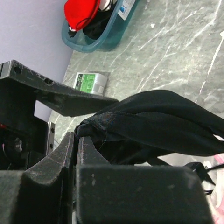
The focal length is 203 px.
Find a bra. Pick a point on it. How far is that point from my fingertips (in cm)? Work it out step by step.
Where the fingertips would meet: at (79, 136), depth ~ 14.9 cm
Bra: at (161, 123), depth ~ 16.7 cm
Forward = object depth - fingertip depth = 16.7 - 14.9 = 1.8 cm
Right of the fingertips ~ 6.7 cm
Down from the fingertips ~ -0.8 cm
Straight-line distance = sqrt(forward**2 + right**2 + down**2) = sqrt(1.8**2 + 6.7**2 + (-0.8)**2) = 7.0 cm
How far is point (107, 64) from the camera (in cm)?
62.5
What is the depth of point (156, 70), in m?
0.49
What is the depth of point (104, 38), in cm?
53.6
